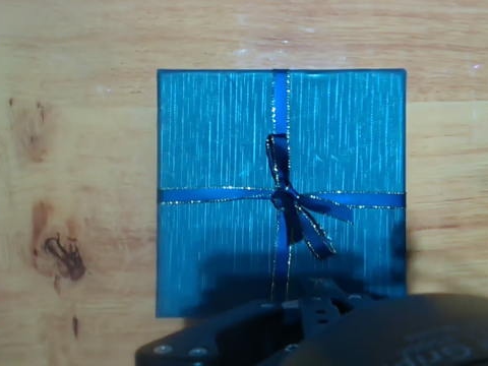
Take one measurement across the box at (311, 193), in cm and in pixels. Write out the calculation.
Actual span ≈ 14.7 cm
Endpoints: (159, 193), (404, 193)
Span in the image = 404 - 159 = 245 px
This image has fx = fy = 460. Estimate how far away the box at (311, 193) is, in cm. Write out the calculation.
Distance = focal length × actual span / span in the image = 460 × 14.7 / 245 = 27.6 cm
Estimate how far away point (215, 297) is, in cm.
27.6
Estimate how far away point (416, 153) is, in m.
0.309
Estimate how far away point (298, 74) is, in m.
0.277
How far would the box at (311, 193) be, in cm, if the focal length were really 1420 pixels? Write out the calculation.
Distance = focal length × actual span / span in the image = 1420 × 14.7 / 245 = 85.2 cm
